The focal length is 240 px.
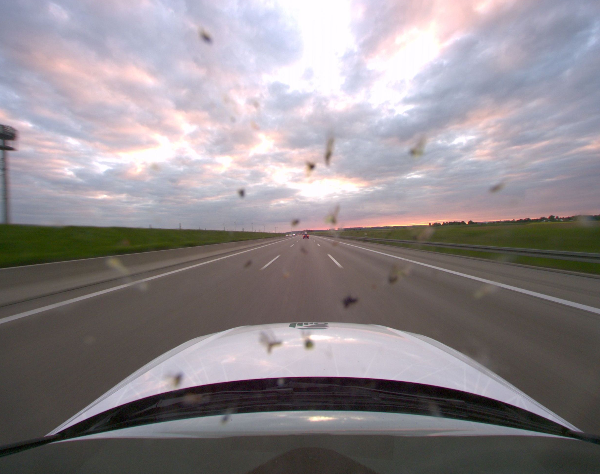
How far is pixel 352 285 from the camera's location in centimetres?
671

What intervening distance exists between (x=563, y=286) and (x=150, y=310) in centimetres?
994

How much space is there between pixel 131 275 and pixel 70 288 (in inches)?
89.7

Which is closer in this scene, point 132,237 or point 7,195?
point 132,237

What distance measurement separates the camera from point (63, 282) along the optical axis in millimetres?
6918

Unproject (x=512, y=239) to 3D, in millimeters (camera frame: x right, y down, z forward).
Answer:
(12113, 145, 13309)

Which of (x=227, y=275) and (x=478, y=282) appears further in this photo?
(x=227, y=275)

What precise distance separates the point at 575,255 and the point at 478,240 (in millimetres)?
8697

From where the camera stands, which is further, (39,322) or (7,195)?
(7,195)

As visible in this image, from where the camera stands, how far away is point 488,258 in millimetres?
11591

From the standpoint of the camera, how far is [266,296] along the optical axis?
5.83 m

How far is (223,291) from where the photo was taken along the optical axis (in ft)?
20.9

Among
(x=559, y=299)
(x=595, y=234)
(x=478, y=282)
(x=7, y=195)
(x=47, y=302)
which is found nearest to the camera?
(x=559, y=299)

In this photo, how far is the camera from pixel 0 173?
221 ft

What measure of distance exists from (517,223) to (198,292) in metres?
17.7

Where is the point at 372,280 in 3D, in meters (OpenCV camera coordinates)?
(2.25, 1.32, 7.35)

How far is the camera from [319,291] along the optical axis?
20.0 feet

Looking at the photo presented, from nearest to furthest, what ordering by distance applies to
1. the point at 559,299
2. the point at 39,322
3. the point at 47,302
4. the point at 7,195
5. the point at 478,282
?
the point at 39,322 < the point at 559,299 < the point at 47,302 < the point at 478,282 < the point at 7,195

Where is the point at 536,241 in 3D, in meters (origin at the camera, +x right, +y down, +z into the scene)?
(11.85, 0.22, 11.68)

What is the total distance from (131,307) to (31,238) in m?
34.9

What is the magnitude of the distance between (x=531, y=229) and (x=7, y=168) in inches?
4351

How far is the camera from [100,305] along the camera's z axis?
5.42 m

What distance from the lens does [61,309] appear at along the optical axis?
16.9ft
